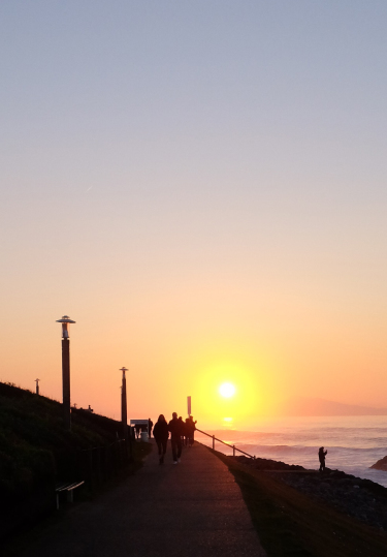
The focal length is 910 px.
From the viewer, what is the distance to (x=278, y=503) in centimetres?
1946

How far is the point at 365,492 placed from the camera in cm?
3620

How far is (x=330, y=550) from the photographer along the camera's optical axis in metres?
14.1

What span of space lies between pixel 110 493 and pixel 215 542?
324 inches

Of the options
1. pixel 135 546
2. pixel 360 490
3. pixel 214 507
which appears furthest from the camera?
pixel 360 490

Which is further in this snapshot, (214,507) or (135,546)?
(214,507)

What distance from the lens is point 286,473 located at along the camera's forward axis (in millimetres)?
41136

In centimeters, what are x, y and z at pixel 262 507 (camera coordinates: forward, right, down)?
(1813, 141, 470)

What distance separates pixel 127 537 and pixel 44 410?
54.3 feet

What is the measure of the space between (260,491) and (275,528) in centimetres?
743

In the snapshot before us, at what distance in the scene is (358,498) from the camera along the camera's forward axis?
3280 centimetres

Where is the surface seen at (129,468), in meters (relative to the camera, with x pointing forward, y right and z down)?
(29.26, -2.10, 6.25)

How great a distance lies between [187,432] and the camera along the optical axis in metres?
48.3

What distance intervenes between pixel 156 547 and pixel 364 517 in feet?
51.1

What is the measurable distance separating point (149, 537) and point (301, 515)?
621 centimetres

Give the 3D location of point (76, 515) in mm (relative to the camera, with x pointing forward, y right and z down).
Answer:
(16912, -2214, 4501)

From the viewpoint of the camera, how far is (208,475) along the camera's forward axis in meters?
26.7

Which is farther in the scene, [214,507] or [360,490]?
[360,490]

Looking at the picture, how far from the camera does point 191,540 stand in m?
13.5

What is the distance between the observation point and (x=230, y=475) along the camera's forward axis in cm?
2691

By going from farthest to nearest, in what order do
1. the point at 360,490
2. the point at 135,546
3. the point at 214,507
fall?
the point at 360,490 > the point at 214,507 > the point at 135,546

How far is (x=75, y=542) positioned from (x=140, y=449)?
28.7 m
